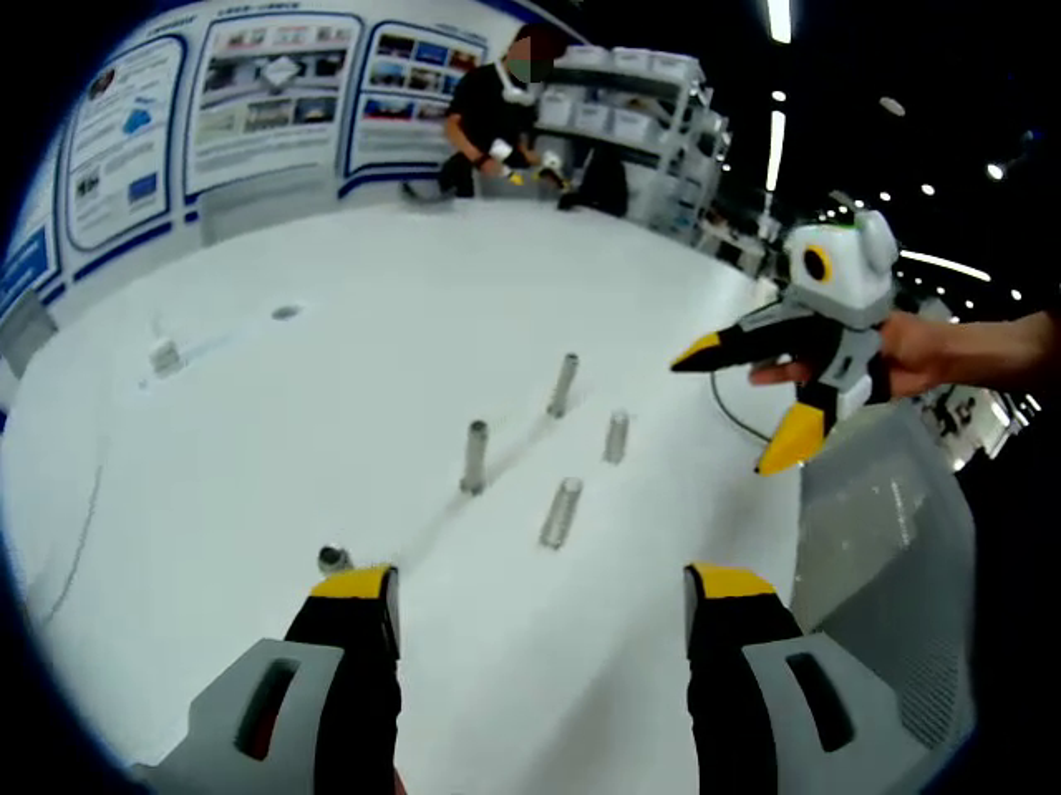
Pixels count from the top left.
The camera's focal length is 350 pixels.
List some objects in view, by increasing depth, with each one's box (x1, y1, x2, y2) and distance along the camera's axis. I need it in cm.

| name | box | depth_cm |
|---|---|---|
| metal cylinder | [318, 545, 353, 576] | 11.9 |
| metal cylinder | [540, 477, 584, 550] | 22.0 |
| metal cylinder | [459, 421, 489, 495] | 22.1 |
| metal cylinder | [603, 411, 630, 464] | 28.8 |
| metal cylinder | [547, 353, 579, 419] | 30.2 |
| white storage bin | [613, 109, 658, 144] | 181.4 |
| white storage bin | [574, 103, 612, 134] | 190.9 |
| white storage bin | [539, 89, 577, 128] | 194.9 |

